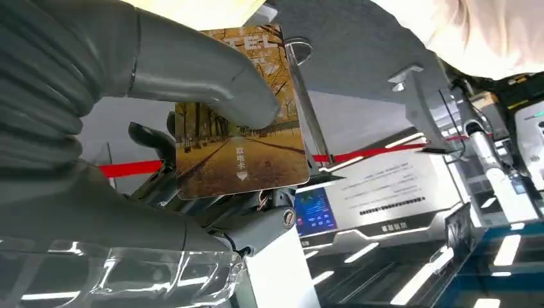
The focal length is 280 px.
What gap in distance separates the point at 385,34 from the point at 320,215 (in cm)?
559.9

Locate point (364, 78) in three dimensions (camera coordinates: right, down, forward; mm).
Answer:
(972, -817, 2918)

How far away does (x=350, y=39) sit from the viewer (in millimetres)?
2152

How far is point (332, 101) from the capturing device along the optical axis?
3.268m

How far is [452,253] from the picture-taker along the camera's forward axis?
391.1 cm

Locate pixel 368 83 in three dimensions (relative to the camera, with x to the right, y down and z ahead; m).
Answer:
(1.066, -0.804, 3.073)

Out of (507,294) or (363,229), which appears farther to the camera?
(363,229)

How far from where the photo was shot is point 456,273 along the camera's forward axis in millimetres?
3655

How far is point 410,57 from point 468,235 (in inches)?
124.25

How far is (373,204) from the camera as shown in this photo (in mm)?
6815

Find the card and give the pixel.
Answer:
(244,157)

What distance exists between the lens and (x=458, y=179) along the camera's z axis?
5.823m

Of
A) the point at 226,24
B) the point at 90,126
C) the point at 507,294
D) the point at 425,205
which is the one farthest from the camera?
the point at 425,205

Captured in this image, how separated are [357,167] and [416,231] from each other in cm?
196.8

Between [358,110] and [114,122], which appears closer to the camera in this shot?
[114,122]

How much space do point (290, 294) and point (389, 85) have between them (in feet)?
9.134

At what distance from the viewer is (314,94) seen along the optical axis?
114.29 inches

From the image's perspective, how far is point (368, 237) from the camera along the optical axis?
679.9 cm
